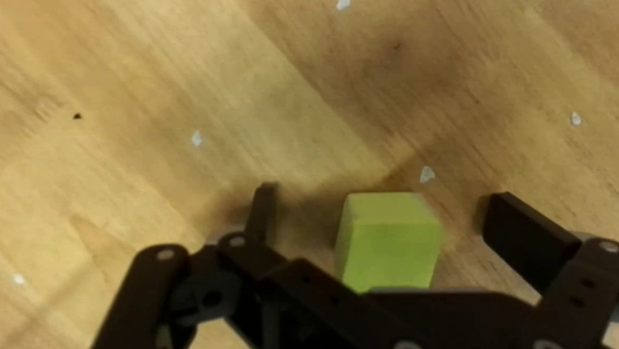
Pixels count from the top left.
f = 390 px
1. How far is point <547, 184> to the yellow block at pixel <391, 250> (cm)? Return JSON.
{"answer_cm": 7.5}
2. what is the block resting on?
the block is resting on a wooden surface.
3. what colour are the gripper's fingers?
the gripper's fingers are black.
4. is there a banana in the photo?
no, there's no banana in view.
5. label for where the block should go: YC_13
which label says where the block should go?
YC_13
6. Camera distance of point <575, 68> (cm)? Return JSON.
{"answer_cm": 14.8}
